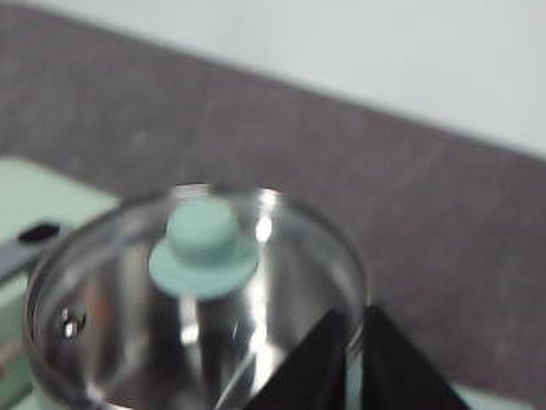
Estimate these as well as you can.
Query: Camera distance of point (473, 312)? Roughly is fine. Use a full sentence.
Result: Seen from the camera, point (473, 312) lies at a depth of 0.57 meters.
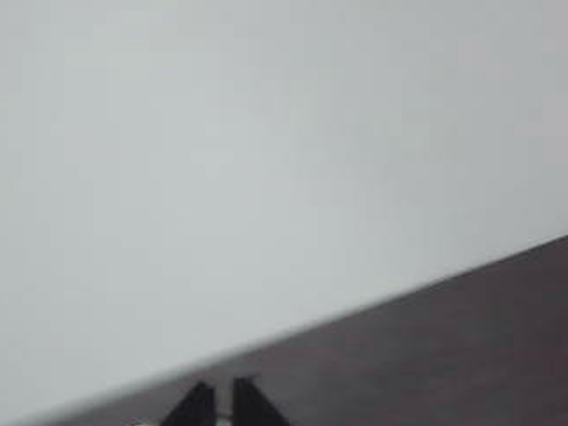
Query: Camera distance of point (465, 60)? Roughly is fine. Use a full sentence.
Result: Seen from the camera, point (465, 60) lies at a depth of 0.75 meters.
